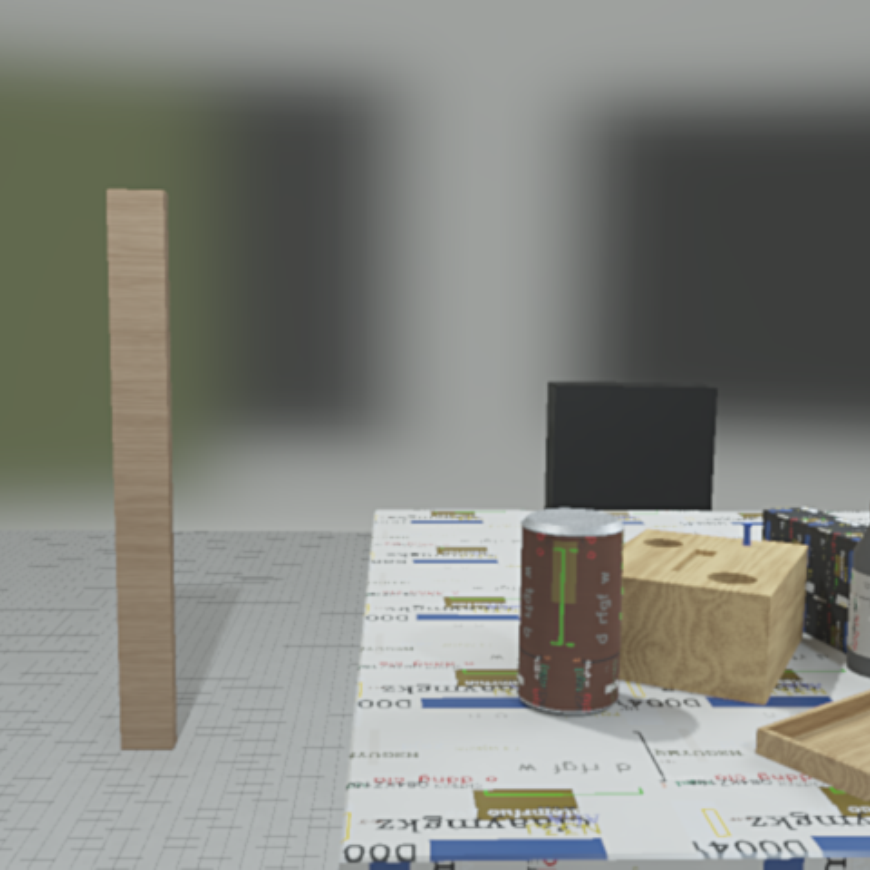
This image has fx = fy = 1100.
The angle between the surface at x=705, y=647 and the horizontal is 90°.
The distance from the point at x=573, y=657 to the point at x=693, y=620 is 3.9 inches.
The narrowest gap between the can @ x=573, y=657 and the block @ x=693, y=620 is 0.8 inches.
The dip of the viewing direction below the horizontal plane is 7°.
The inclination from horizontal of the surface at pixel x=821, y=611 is 90°.
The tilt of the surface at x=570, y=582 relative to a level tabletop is 90°.
